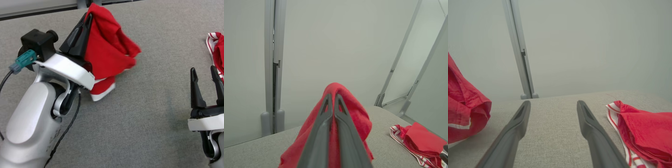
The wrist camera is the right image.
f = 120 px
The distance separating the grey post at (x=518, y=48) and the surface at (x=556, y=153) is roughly 0.58 m.
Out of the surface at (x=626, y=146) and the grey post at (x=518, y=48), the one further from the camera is the grey post at (x=518, y=48).
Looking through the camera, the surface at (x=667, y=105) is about 0.31 m away.
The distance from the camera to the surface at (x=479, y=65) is 0.63 m.
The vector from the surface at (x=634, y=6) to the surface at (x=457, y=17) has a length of 0.85 m.
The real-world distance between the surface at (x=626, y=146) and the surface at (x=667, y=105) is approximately 0.22 m.
